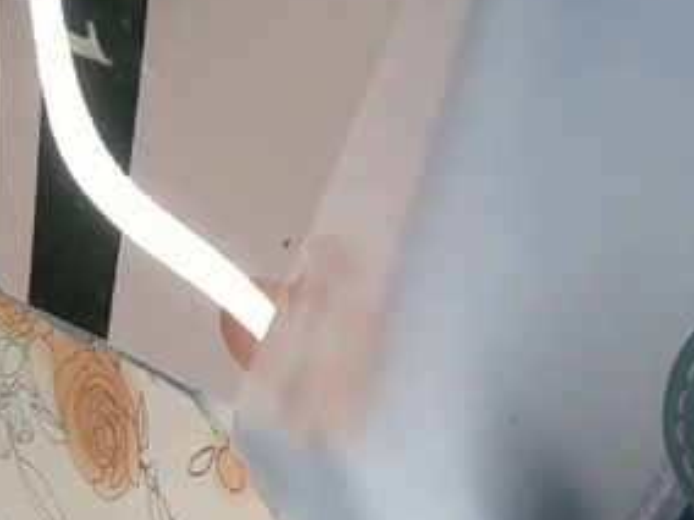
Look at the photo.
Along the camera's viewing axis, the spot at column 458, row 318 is 10.2 centimetres out.
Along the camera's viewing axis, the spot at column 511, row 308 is 9.7 centimetres out.
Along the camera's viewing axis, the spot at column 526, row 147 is 9.3 centimetres out.
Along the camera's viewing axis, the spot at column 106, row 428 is 18.4 centimetres out.
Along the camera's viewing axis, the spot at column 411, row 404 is 10.9 centimetres out.
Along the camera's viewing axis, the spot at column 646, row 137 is 8.3 centimetres out.
